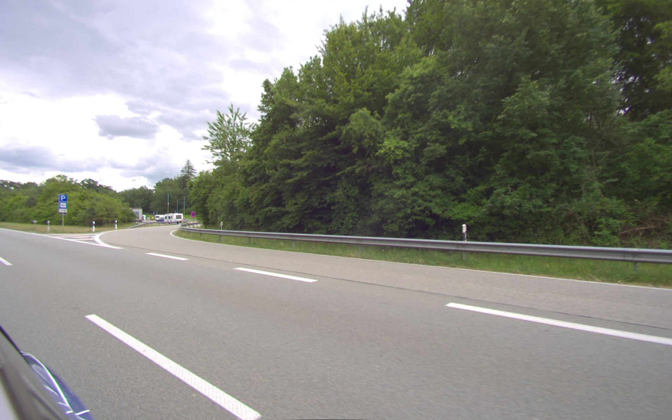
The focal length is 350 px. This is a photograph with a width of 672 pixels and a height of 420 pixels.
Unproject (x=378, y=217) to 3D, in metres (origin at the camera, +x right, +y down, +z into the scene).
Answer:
(2.13, 0.37, 15.73)

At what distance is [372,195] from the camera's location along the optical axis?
15.7m

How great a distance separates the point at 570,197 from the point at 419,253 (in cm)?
567

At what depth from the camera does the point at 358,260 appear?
481 inches

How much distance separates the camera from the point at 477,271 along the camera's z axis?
9286 millimetres

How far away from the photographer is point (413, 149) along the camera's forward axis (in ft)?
46.5

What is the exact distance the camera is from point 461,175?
545 inches

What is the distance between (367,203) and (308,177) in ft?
12.1

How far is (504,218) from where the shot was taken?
1360 centimetres

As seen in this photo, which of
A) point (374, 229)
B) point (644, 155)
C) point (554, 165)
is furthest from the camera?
point (374, 229)

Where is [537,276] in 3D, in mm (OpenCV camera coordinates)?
(5172, 1635, 8722)

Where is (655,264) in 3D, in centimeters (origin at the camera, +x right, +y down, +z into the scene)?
(757, 126, 814)

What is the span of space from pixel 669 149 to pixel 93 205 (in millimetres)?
65975

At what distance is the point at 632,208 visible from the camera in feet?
37.9

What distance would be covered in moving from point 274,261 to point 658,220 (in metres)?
12.4

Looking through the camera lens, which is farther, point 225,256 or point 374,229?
point 374,229

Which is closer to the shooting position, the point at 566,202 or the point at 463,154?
the point at 566,202

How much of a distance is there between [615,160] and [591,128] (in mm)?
1436

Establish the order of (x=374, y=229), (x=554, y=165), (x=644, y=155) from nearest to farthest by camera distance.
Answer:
1. (x=644, y=155)
2. (x=554, y=165)
3. (x=374, y=229)

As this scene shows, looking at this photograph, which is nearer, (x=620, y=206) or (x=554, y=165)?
(x=620, y=206)

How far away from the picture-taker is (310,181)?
21.5 metres

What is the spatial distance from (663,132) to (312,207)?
14450mm

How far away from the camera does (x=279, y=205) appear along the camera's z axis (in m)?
24.0
